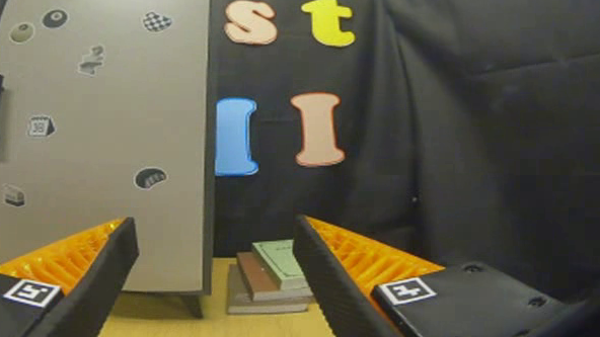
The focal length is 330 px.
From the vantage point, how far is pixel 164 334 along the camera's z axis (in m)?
0.514

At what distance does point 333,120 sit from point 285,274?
2.001 ft

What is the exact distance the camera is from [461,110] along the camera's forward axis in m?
0.919

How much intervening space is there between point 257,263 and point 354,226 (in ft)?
1.390

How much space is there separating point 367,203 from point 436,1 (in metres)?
0.827

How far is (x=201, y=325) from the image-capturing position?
1.858 feet

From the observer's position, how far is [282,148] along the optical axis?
1.027 metres

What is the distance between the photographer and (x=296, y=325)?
0.599 metres

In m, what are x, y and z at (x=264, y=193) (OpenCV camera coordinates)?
(-0.111, 0.092, 1.025)

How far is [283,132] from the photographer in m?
1.024

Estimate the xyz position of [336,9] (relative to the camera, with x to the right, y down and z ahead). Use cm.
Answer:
(17.5, -67.0, 110.3)

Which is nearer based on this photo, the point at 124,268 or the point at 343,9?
the point at 124,268

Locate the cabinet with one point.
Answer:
(105, 122)

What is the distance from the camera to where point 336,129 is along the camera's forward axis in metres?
1.082

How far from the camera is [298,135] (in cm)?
104.2

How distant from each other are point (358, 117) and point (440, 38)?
42.4cm

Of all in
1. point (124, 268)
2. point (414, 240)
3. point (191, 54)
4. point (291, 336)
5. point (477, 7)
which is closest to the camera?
point (124, 268)

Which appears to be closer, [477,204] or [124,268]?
[124,268]
